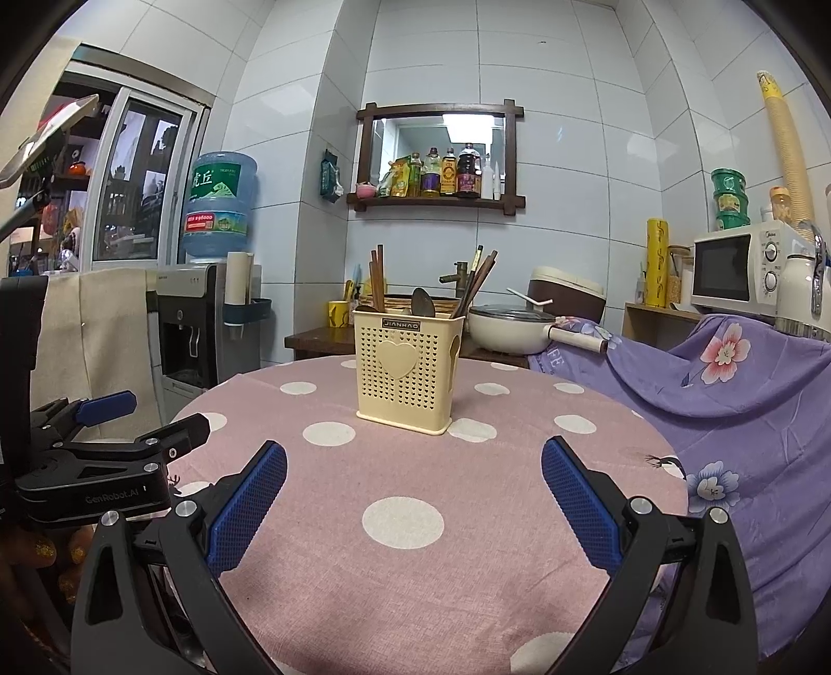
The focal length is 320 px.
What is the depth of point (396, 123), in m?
1.25
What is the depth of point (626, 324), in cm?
117.6
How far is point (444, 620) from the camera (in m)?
0.14
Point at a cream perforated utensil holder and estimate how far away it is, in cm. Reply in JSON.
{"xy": [405, 357], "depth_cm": 40.7}
